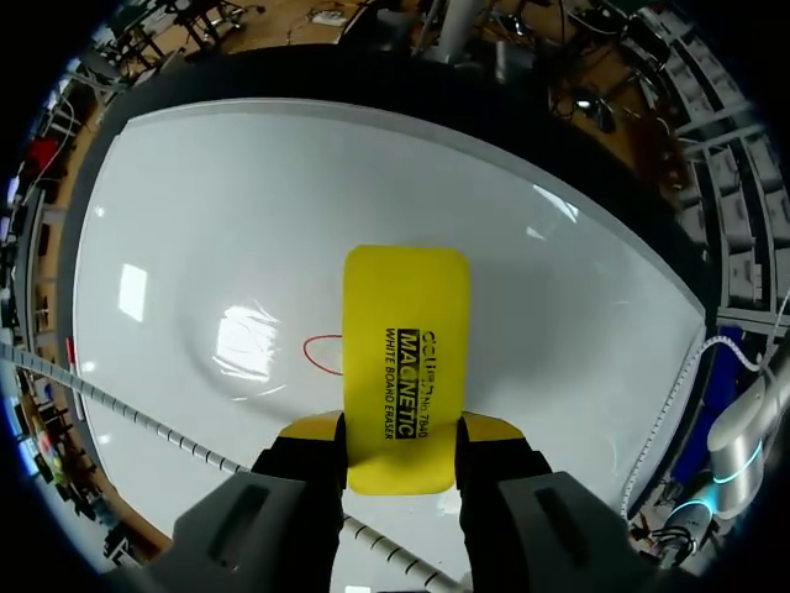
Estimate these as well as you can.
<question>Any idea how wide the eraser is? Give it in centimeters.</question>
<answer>Approx. 4.3 cm</answer>
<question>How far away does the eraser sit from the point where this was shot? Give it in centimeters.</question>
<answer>Approx. 8.8 cm</answer>
